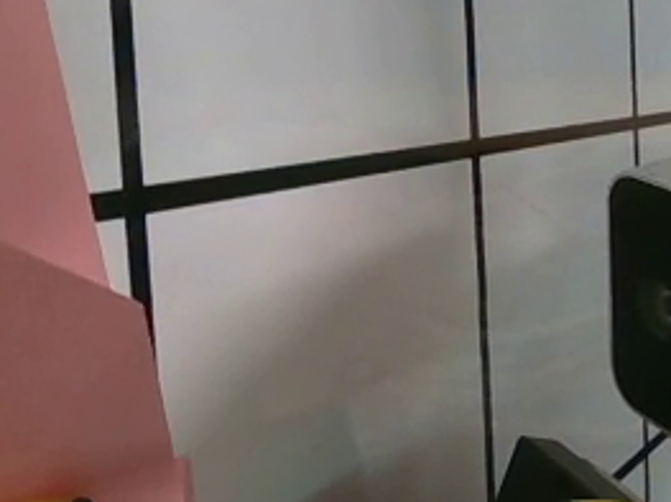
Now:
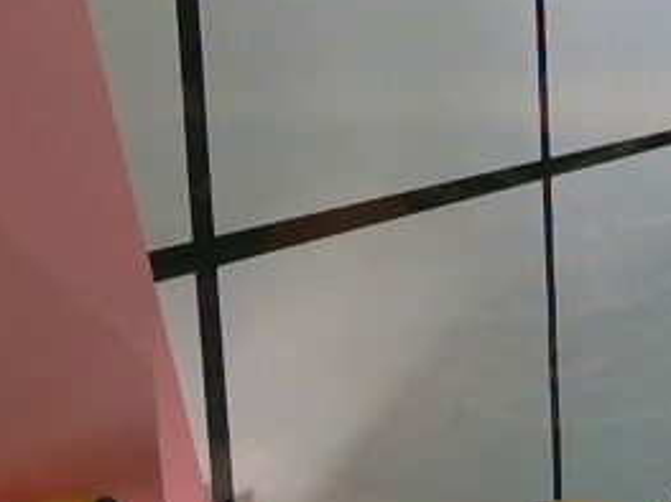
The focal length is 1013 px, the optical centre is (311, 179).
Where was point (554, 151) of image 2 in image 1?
[484, 133]
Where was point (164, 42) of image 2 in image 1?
[102, 9]
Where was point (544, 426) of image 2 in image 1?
[474, 390]
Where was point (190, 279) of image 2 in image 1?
[119, 224]
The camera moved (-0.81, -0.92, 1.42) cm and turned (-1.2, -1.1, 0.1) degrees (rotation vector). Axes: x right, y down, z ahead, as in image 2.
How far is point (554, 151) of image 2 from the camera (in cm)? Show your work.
In image 1: (484, 133)
Lens distortion: small
Corrected for the turn = (484, 133) rotated by (1.2, 1.1, -0.1) degrees = (504, 111)
Parallax in x = 504 - 554 = -50 px
Pixels from centre = 504 - 311 = 193 px
Depth = (focal length · move right - pixels from centre · move ahead) / parallax = (1013 · (-0.81) - 193 · 1.42) / (-50) = (-820.53 - 274.06) / (-50) = -1094.59 / (-50) = 21.9 cm
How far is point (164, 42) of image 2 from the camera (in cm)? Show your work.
In image 1: (102, 9)
Lens distortion: small
Corrected for the turn = (102, 9) rotated by (1.2, 1.1, -0.1) degrees = (121, -12)
Parallax in y = -12 - 42 = -54 px
Pixels from centre = -12 - 179 = -191 px
Depth = (focal length · move down - pixels from centre · move ahead) / parallax = (1013 · (-0.92) - (-191) · 1.42) / (-54) = (-931.96 - (-271.22)) / (-54) = -660.74 / (-54) = 12.2 cm
